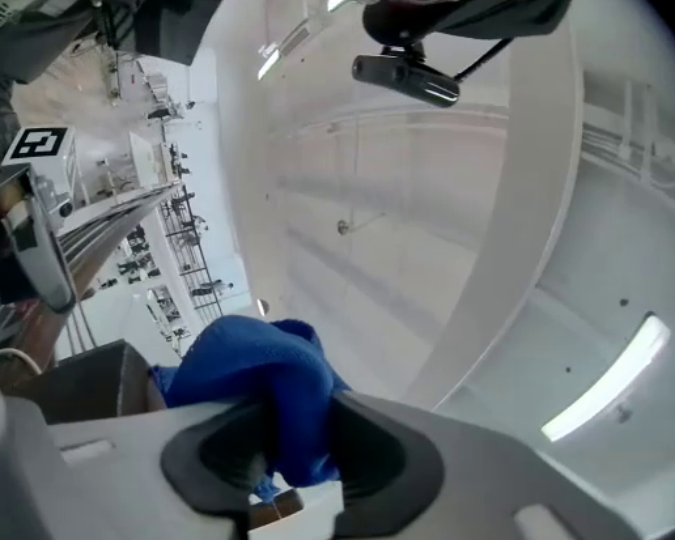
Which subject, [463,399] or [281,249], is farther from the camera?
[281,249]

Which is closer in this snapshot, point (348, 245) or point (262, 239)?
point (348, 245)

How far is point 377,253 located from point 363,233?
420 mm

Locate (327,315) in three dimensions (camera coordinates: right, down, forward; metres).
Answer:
(-0.228, 1.123, 4.757)

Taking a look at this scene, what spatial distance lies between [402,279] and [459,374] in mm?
2147

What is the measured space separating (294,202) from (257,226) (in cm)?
181.6

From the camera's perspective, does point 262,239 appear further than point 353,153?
Yes

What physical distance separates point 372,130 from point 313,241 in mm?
2592

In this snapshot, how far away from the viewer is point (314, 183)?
156.17 inches

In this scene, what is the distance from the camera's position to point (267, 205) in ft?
18.098

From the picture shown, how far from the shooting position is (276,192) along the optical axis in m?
5.369

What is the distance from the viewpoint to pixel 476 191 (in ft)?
6.013

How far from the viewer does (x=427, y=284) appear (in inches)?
102.39

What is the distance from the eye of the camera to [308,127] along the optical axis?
3.529m

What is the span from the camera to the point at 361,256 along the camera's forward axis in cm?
348.4

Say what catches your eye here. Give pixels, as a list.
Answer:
- cloth [247, 364]

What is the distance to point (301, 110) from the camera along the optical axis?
3479 millimetres

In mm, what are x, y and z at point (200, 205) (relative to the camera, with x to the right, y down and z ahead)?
(-4319, -2211, 5396)
